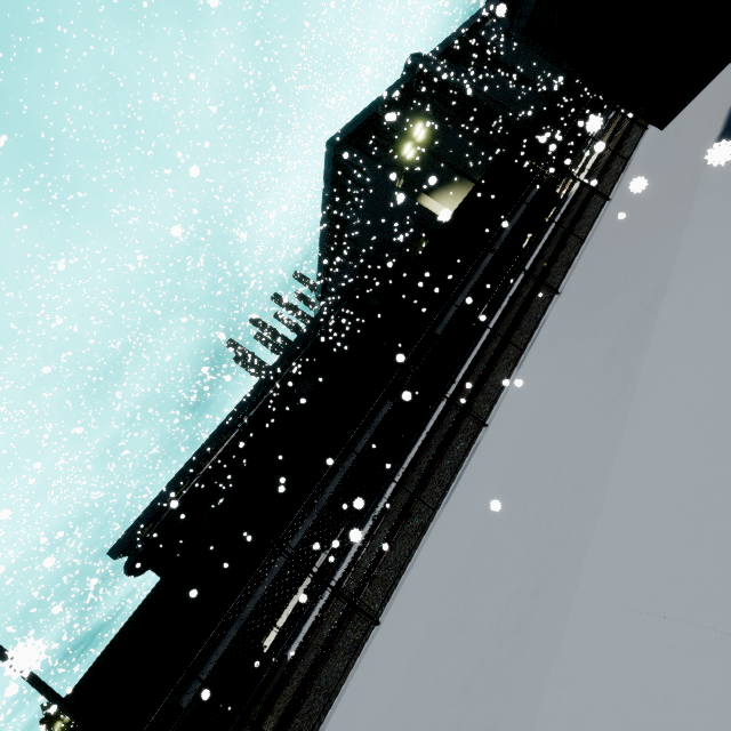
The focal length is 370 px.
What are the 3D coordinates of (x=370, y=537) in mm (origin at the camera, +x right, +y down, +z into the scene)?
(135, 4508, 9586)

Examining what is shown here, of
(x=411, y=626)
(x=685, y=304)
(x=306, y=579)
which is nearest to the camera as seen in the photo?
(x=685, y=304)

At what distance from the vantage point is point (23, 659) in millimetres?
1817

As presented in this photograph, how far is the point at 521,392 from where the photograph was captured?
7086 mm

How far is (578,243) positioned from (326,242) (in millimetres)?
29115

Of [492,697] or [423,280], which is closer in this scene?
[492,697]

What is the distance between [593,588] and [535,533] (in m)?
1.78

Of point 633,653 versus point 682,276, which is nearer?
point 633,653

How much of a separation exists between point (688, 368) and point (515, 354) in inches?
224

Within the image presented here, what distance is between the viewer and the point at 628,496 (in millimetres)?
2891

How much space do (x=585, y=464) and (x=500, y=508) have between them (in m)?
1.16

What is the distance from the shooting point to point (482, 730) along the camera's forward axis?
3332mm

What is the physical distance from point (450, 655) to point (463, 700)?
0.44 meters

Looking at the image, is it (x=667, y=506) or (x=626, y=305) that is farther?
(x=626, y=305)

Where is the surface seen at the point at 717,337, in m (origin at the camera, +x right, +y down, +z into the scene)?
(3.02, -0.24, 3.13)

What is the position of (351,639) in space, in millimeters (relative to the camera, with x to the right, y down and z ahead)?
(-254, 4874, 6512)

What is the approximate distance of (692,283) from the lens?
155 inches

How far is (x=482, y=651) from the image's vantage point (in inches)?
151

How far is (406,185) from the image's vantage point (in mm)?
26875

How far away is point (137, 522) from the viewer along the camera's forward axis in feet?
82.2

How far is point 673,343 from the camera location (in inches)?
142

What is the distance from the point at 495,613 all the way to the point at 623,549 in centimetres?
203

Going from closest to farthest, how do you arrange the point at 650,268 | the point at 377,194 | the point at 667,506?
1. the point at 667,506
2. the point at 650,268
3. the point at 377,194
